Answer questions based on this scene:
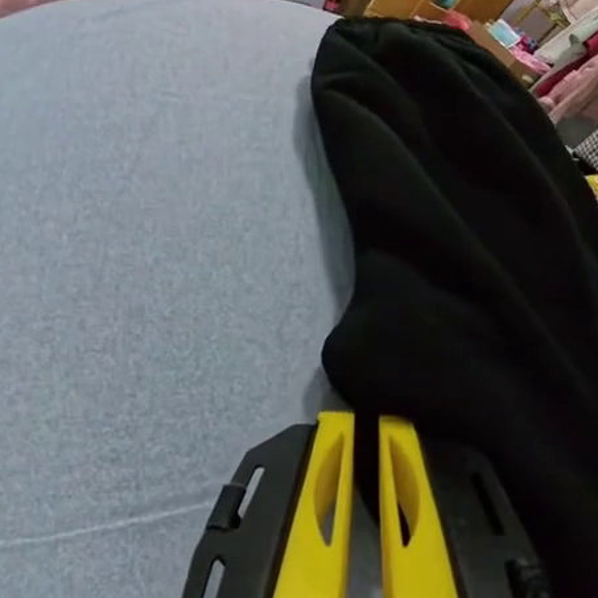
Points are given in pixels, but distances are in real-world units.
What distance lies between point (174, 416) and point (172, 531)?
3.8 centimetres

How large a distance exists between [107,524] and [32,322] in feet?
0.249

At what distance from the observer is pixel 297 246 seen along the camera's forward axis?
0.175 m

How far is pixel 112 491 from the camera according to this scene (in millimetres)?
100

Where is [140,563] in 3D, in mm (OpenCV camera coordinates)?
(-53, 76, 91)

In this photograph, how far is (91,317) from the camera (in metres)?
0.128

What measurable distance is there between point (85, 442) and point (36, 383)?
0.028 m

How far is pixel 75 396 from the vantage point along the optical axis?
4.42 inches

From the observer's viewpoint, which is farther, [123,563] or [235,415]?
[235,415]

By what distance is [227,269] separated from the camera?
15.6cm

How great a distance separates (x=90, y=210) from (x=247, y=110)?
114 mm

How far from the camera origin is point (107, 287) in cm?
13.6

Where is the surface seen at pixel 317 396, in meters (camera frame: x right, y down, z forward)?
(0.007, 0.037, 0.141)

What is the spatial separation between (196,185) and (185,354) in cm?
8.4

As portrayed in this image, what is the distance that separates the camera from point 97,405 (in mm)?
113

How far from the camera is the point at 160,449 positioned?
4.40 inches

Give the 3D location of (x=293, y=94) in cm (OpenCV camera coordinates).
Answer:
(-0.8, -14.3, 24.9)

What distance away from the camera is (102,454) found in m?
0.105

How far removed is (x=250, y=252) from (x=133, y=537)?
0.118 meters
